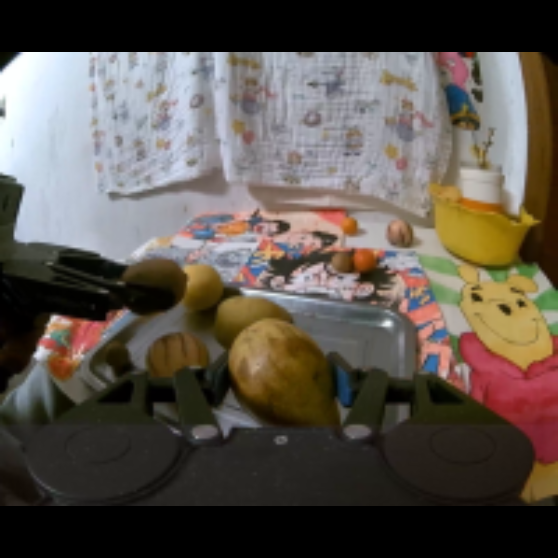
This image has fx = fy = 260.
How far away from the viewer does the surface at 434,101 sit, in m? 0.314
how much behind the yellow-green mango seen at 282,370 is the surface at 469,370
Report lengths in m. 0.077
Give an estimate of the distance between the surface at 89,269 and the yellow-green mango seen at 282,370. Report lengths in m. 0.214
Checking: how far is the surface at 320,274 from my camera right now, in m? 0.350
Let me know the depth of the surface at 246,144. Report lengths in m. 0.454
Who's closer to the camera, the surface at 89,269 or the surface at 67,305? surface at 67,305
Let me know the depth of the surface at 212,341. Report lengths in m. 0.257
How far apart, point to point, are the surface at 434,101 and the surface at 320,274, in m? 0.393
